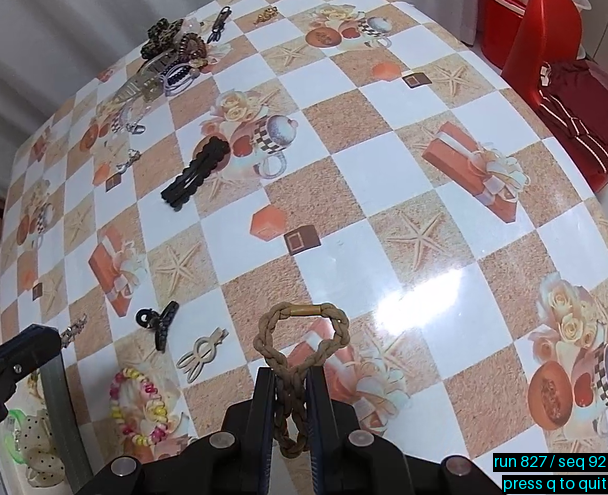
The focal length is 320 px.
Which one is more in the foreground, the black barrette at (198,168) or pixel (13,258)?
It looks like the black barrette at (198,168) is nearer.

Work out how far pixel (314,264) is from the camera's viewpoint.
244 millimeters or so.

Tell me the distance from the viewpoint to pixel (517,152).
Approximately 233 millimeters.

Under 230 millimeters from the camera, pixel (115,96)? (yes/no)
no

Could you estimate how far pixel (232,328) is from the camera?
Approximately 240 millimeters.

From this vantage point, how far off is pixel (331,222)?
I'd say 252 millimeters.

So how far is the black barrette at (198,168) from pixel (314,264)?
I get 152 millimeters.

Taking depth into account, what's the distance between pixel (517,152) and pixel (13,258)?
654 millimeters or so.

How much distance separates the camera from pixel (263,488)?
58 millimeters.

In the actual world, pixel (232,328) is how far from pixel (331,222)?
They're about 113 millimeters apart.

